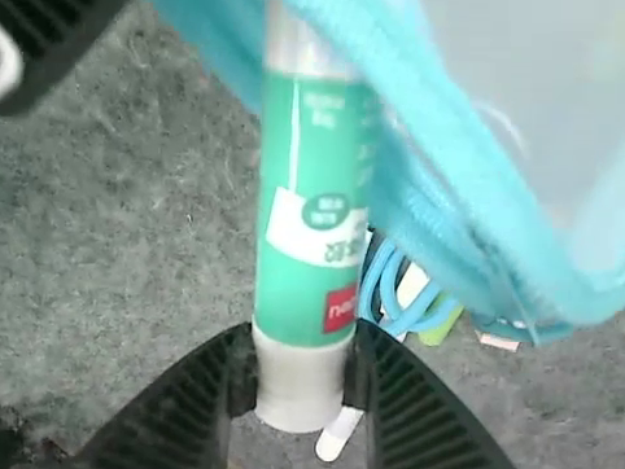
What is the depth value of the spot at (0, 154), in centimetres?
About 22.0 cm
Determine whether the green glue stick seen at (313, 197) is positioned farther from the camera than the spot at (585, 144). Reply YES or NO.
NO
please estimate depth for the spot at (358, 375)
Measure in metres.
About 0.118 m
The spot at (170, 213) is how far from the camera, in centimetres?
About 22.6 cm
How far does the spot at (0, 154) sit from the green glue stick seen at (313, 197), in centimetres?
About 16.4 cm
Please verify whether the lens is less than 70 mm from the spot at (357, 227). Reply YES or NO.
NO
